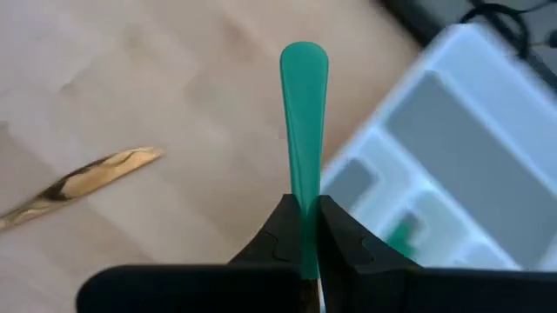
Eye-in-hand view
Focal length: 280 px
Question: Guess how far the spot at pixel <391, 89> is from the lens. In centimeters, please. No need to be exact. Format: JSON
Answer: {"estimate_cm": 26}

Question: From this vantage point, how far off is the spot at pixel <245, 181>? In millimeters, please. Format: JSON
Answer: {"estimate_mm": 232}

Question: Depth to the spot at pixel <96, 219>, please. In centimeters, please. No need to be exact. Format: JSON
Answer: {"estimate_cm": 21}

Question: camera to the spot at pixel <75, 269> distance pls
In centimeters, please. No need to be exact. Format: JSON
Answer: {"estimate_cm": 21}

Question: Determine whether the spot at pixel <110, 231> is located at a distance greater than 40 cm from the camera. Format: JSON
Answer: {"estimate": false}

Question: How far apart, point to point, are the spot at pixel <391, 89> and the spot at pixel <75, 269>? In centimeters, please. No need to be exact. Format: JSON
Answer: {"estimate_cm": 30}

